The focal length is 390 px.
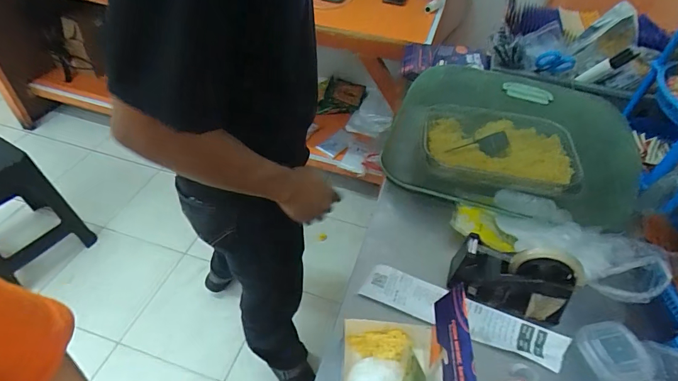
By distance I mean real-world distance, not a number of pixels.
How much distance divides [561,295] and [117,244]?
1.619 m

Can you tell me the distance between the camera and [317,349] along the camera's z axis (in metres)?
1.316

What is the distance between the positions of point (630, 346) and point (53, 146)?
246.9 centimetres

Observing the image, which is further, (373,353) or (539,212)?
(539,212)

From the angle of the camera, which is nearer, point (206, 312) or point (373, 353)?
point (373, 353)

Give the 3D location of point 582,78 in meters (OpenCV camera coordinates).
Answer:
(0.538, -0.248, 0.861)

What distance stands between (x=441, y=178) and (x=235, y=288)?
955 mm

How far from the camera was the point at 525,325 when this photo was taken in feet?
1.791

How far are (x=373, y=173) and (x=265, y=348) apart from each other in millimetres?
850

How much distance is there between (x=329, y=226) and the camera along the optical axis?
1.642 metres

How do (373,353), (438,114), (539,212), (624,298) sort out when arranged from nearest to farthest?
(373,353), (624,298), (539,212), (438,114)

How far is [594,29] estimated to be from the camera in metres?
0.838

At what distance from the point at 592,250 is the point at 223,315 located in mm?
1164

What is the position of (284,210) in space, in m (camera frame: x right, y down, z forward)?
(-0.089, 0.033, 0.637)

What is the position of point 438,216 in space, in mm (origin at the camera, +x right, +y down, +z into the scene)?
(176, 46, 692)

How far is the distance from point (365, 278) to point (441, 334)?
0.201 meters

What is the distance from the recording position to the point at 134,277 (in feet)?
5.059

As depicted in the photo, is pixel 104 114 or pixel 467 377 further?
pixel 104 114

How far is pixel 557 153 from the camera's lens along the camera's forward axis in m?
0.749

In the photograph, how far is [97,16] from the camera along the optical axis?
187.7cm

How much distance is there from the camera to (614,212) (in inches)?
23.83

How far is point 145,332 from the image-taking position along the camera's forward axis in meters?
1.393

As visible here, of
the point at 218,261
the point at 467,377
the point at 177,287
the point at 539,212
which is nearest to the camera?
the point at 467,377
